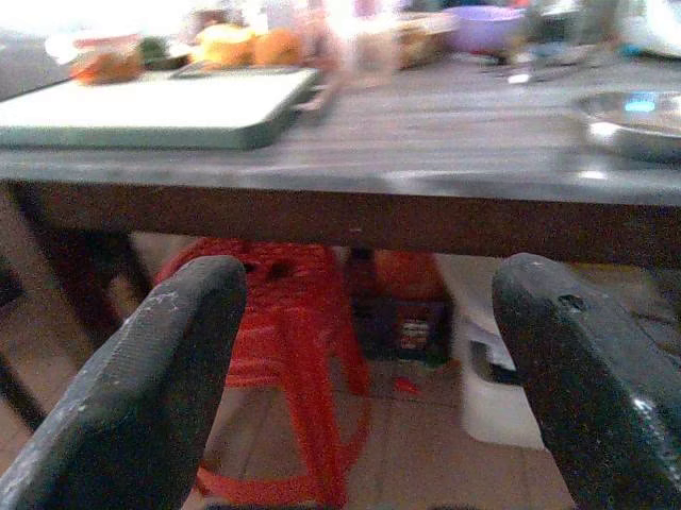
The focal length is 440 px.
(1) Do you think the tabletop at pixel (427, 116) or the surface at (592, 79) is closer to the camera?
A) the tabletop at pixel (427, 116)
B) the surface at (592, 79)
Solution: A
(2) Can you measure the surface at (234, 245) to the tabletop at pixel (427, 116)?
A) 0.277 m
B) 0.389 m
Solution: B
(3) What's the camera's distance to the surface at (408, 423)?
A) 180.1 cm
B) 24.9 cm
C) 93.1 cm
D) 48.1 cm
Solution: C
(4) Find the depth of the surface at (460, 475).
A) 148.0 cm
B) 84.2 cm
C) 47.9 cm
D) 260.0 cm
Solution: B
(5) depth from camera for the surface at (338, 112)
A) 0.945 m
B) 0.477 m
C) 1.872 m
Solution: B
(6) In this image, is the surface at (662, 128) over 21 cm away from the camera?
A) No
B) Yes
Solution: B
